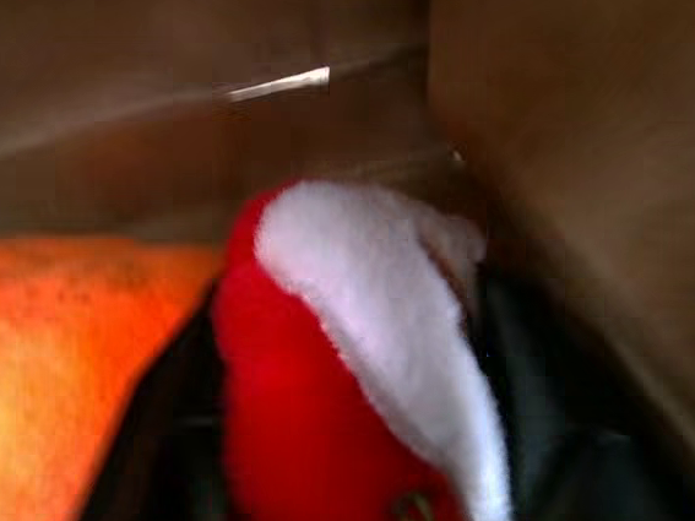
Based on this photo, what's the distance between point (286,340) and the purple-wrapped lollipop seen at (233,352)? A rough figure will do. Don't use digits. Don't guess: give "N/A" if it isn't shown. N/A
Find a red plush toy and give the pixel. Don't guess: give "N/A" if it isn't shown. (305,456)
